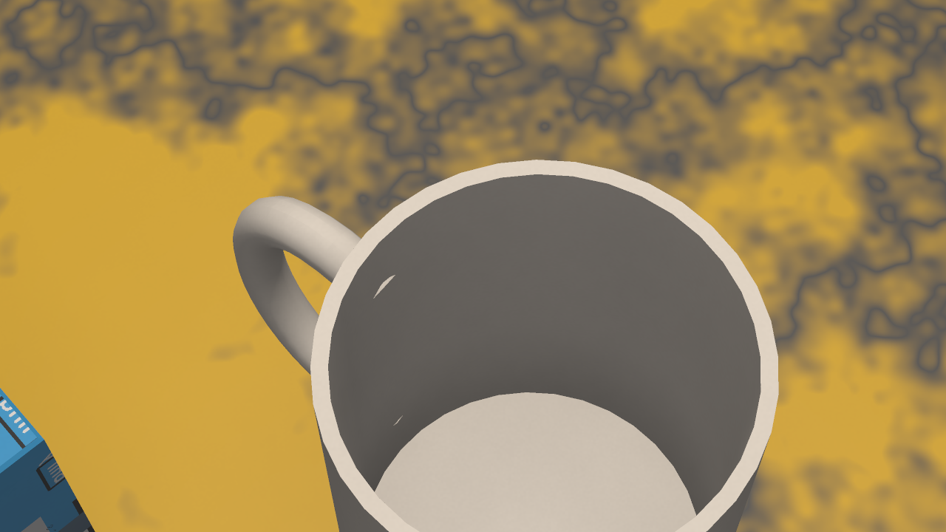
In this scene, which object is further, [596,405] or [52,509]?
[596,405]

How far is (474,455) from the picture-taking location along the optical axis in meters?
0.42

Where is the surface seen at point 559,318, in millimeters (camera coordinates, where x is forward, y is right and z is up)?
(394, 18, -11)

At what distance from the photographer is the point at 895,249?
1.474 ft

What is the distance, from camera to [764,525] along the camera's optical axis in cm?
41.9

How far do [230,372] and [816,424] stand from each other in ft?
0.44

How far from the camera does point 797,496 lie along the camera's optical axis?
0.42m

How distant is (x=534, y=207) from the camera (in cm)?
35.2

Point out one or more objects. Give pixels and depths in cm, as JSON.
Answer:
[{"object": "mug", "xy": [525, 355], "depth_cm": 41.1}]

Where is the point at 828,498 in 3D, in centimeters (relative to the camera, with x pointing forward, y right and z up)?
(42.1, 7.9, -5.1)

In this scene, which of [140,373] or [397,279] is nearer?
[397,279]

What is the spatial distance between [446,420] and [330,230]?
88 mm

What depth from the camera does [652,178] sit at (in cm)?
45.8

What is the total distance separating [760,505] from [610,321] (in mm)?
64

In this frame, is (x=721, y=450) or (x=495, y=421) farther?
(x=495, y=421)

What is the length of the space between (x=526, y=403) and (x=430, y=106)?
0.275 feet

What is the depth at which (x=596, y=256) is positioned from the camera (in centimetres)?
36.5

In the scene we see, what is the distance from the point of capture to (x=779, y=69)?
472 millimetres
